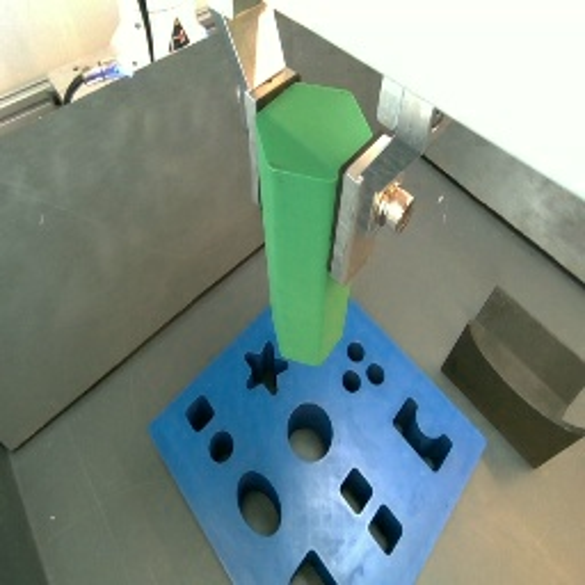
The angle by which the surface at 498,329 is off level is 65 deg.
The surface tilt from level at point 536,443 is 89 deg.
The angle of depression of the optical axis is 53 deg.
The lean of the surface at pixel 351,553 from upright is 89 deg.
